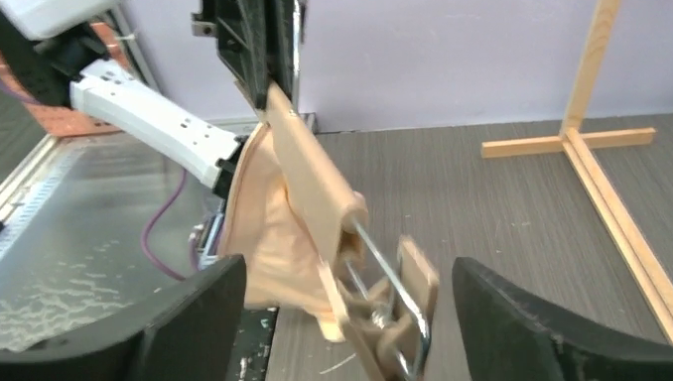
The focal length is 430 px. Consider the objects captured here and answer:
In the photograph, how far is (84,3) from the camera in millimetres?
426

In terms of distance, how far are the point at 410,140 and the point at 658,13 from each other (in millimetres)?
444

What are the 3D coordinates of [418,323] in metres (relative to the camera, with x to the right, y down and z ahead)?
(0.021, 0.034, 0.106)

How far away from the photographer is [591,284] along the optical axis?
0.51 meters

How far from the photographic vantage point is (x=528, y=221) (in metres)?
0.59

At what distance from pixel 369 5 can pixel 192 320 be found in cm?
71.0

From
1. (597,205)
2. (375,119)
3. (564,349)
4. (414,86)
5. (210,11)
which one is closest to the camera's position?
(564,349)

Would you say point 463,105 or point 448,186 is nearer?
point 448,186

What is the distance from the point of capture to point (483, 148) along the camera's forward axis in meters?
0.69

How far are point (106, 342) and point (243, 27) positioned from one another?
23.6 cm

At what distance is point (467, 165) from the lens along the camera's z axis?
0.70m

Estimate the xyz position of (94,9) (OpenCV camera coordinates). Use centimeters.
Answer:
(-23.0, -17.3, 42.6)

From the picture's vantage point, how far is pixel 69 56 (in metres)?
0.51

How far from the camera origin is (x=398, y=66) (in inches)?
30.98

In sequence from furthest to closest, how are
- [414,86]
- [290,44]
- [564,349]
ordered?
[414,86], [290,44], [564,349]

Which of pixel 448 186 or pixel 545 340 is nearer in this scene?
pixel 545 340

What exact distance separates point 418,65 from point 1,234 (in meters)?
0.77

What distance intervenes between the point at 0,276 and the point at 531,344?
2.654 ft

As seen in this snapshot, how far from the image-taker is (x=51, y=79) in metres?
0.50

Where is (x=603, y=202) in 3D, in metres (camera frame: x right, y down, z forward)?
(0.368, 0.017, 0.573)

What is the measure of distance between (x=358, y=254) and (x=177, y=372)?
2.68 inches

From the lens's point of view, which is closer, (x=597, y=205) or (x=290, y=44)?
(x=290, y=44)

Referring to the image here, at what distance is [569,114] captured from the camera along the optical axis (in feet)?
2.12
